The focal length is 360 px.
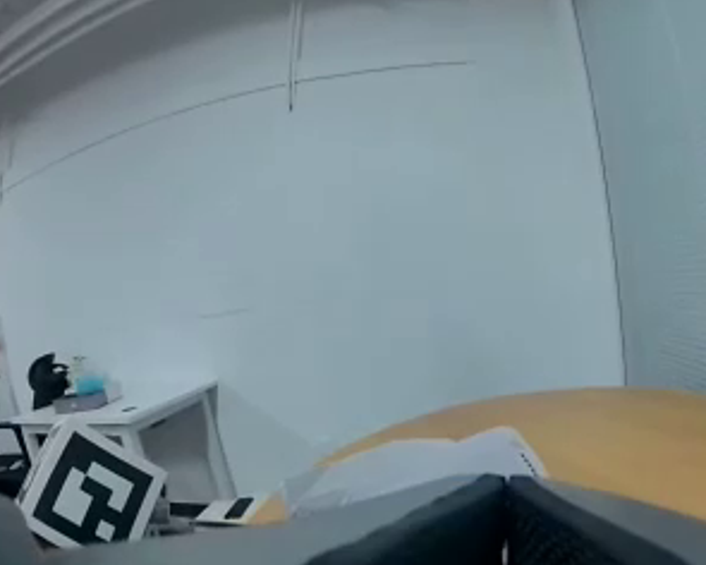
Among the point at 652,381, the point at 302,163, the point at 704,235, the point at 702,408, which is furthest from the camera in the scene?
the point at 302,163

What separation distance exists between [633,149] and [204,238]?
6.452 feet

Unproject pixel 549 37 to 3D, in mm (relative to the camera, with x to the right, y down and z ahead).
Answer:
(891, -1317, 1492)

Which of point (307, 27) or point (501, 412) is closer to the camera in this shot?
point (501, 412)

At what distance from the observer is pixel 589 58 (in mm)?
1160

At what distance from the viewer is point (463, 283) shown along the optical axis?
5.179 ft

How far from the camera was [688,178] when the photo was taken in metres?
0.659

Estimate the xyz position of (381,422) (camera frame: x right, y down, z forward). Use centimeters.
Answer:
(10.8, 65.9, 168.4)

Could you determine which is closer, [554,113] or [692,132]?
[692,132]

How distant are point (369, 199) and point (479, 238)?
21.41 inches

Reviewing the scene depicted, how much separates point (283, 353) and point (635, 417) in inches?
61.39

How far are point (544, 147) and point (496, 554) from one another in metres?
1.773

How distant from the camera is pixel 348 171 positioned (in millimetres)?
1762

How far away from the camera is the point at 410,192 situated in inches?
65.74

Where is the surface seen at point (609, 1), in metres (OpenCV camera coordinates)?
(0.825, -1.098, 0.925)

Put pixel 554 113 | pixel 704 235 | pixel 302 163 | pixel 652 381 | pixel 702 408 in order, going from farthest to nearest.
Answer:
pixel 302 163 → pixel 554 113 → pixel 652 381 → pixel 704 235 → pixel 702 408

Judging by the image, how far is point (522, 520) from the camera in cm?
8.4

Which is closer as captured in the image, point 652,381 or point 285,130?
point 652,381

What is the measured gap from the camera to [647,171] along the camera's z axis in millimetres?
859

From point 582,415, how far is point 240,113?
205.8 centimetres

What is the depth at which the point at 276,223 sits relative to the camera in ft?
6.060

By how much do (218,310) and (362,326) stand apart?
2.458 feet

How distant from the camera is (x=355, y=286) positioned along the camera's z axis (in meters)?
1.729
